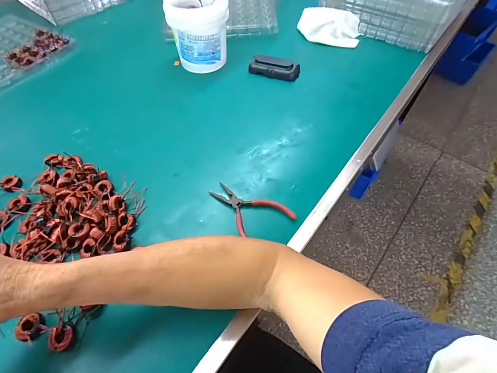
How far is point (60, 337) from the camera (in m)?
0.29
